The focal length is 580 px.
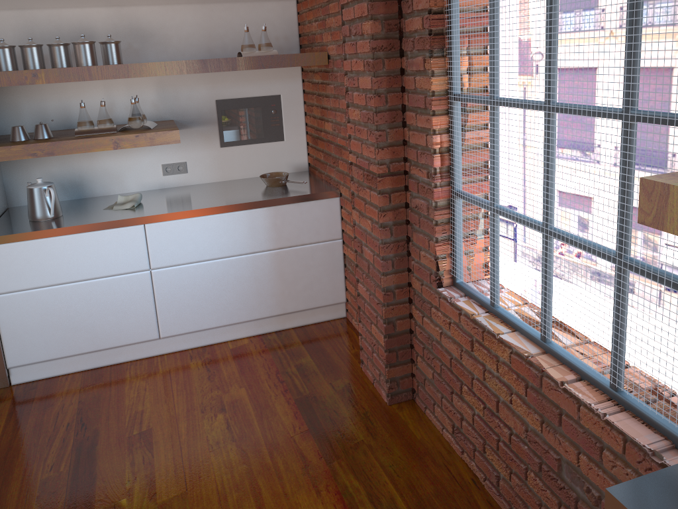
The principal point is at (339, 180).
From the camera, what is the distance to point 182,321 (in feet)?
11.4

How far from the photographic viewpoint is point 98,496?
7.78ft

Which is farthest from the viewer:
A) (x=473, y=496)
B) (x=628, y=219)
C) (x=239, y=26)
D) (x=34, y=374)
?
(x=239, y=26)

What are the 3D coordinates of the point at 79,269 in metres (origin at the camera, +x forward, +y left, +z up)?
(3.23, 1.44, -0.49)

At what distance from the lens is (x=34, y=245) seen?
10.3ft

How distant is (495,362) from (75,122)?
9.75 feet

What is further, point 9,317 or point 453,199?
point 9,317

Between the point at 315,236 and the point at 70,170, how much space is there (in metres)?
1.66

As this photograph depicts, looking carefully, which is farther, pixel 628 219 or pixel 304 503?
pixel 304 503

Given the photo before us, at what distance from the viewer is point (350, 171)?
2970 millimetres

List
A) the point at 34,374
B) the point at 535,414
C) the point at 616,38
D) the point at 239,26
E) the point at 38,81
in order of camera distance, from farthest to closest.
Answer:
1. the point at 616,38
2. the point at 239,26
3. the point at 34,374
4. the point at 38,81
5. the point at 535,414

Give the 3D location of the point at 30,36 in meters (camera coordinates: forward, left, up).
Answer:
(3.57, 1.89, 0.88)

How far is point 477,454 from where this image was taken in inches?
91.5

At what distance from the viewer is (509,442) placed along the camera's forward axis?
2.08 meters

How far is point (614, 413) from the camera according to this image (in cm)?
161

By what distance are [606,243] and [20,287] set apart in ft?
16.9

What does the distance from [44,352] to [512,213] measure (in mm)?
2698

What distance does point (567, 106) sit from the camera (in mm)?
1698

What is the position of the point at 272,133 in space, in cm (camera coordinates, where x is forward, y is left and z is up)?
(416, 48, 34)

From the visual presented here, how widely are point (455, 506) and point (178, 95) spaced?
2910 mm

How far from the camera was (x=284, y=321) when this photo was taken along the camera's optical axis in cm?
370

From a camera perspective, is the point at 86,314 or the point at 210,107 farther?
the point at 210,107

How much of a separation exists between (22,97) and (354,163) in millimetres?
2200
